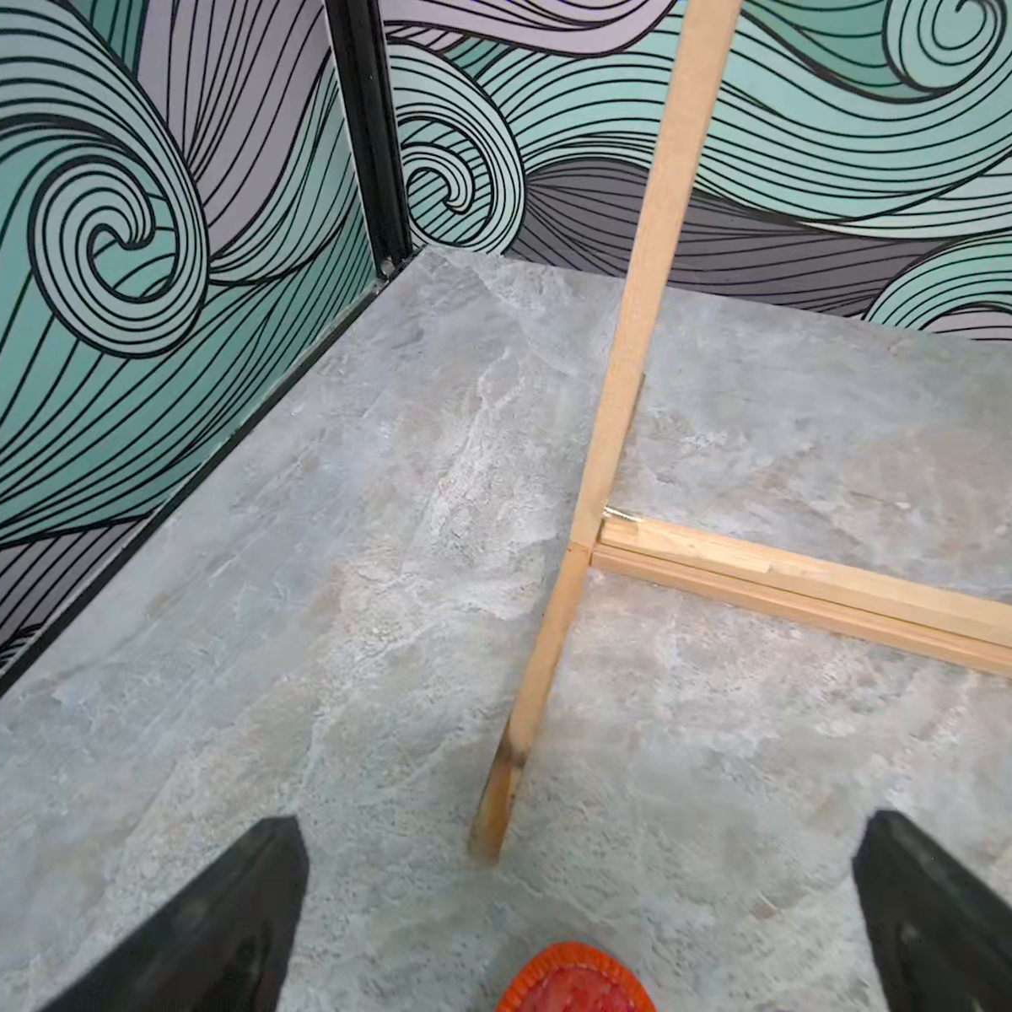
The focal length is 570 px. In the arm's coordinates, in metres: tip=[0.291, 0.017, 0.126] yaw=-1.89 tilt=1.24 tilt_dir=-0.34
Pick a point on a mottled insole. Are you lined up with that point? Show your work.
Mottled insole: at (573, 977)
Spot straight below the gripper: (561, 961)
Error right in the image: about 0.003 m
Error up in the image: about -0.004 m
Image right, in the arm's axes = (cos(yaw), sin(yaw)) = (cos(-1.89), sin(-1.89)) = (-0.314, -0.949)
Image up, in the arm's axes = (-sin(yaw), cos(yaw)) = (0.949, -0.314)
Move = error right * image right + error up * image up = 0.003 * (-0.314, -0.949) + (-0.004) * (0.949, -0.314) = (-0.005, -0.002) m
Target = tip + move = (0.291, 0.017) + (-0.005, -0.002) = (0.286, 0.015) m
Distance to move = sqrt((-0.005)^2 + (-0.002)^2) = 0.005 m
Lined up (within 0.02 m)? 0.005 < 0.02, so yes
